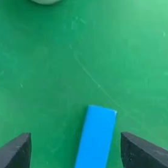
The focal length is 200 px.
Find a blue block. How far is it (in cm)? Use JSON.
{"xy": [93, 152], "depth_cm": 16.4}
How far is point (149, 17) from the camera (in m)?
0.189
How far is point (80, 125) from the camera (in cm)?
18.3
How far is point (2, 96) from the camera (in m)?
0.189
